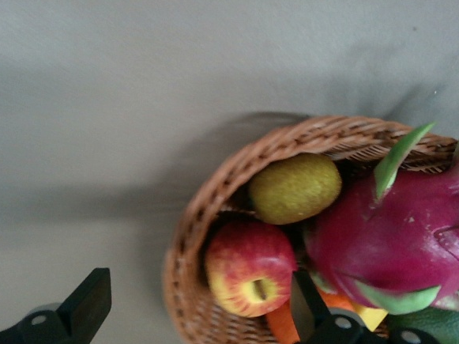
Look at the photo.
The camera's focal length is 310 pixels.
1. Please identify whether the dragon fruit at pixel (x=389, y=246) or the red apple at pixel (x=250, y=263) is closer to the gripper's fingertips.
red apple
2. The gripper won't move. Which way, right or left in this image, does the rough yellow fruit at pixel (x=294, y=188) have to travel to get in line with it?
left
3. left or right: which way must the wicker basket at pixel (x=359, y=141) be moved to line up with the gripper?
left
